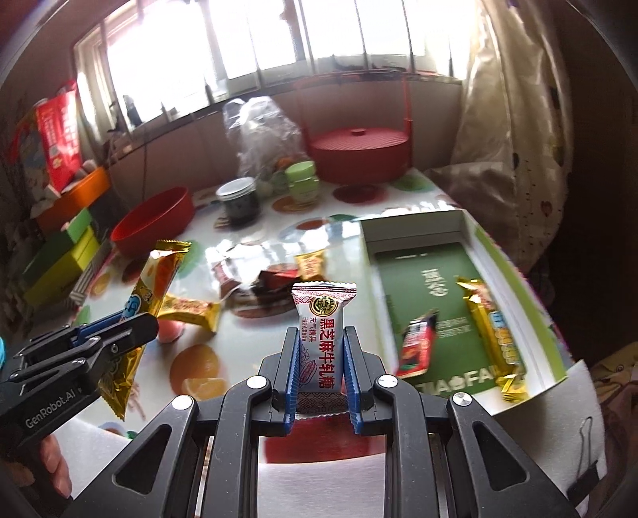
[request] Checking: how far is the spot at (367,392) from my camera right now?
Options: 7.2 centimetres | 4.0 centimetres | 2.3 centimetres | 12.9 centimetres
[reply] 7.2 centimetres
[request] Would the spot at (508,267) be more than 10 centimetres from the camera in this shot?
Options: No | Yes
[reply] Yes
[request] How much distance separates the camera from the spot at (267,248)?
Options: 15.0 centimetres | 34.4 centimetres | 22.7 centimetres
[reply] 34.4 centimetres
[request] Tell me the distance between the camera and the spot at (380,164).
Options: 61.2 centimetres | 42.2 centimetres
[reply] 42.2 centimetres
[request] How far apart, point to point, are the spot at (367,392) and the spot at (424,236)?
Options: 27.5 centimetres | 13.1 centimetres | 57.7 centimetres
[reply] 27.5 centimetres
